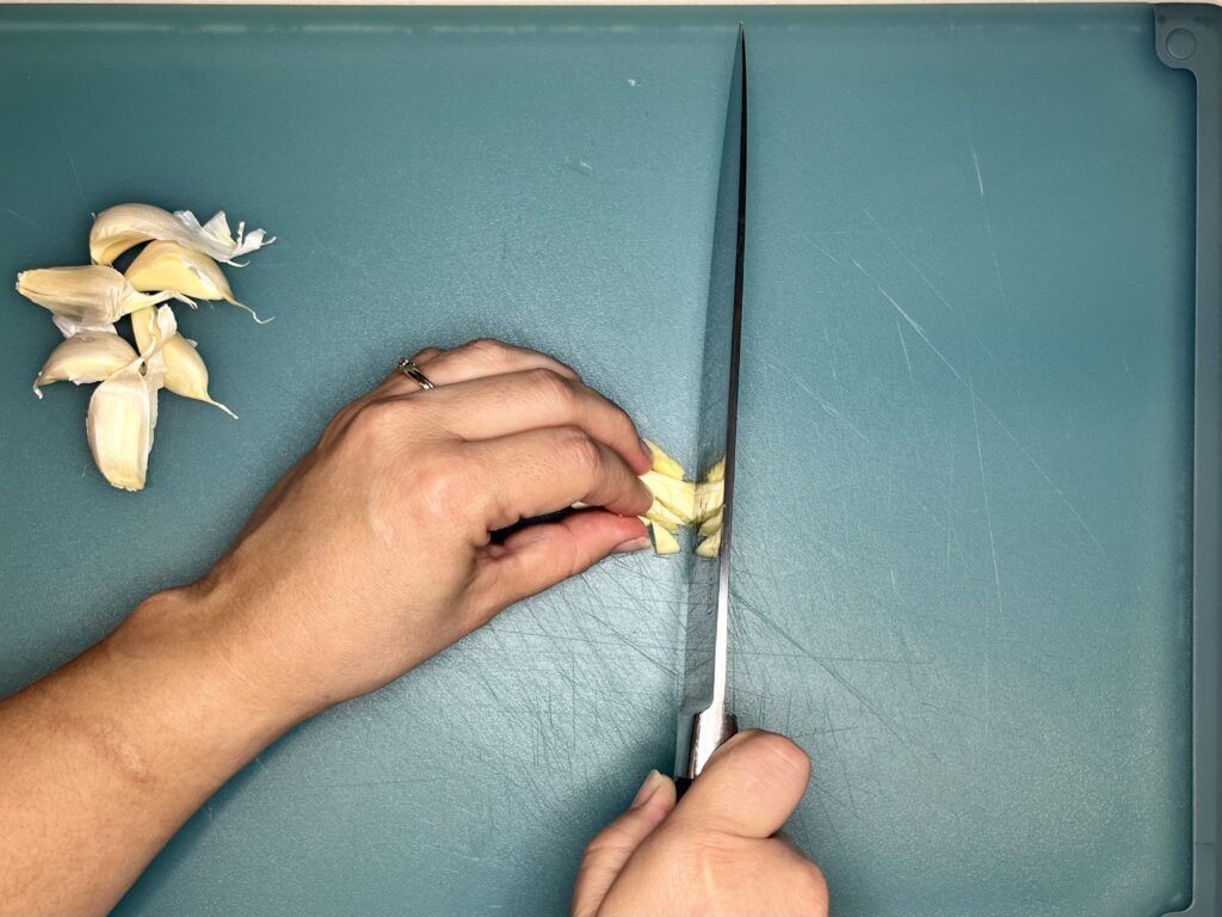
(1) Could you estimate how far the spot at pixel [1159, 432] is from the camera?
Solution: 50cm
(2) What's the camera's distance to the chef's knife at pixel [717, 447]?
Solution: 47cm
(3) Let me know the depth of the spot at pixel [146, 703].
Solution: 44cm
(4) What's the distance to the spot at pixel [1073, 773] from the camera position?
Solution: 50cm
(5) Give me the range from the camera to the spot at pixel [964, 413].
Solution: 50cm
(6) The spot at pixel [1073, 773] from the chef's knife at pixel [717, 447], distance?
Solution: 14cm
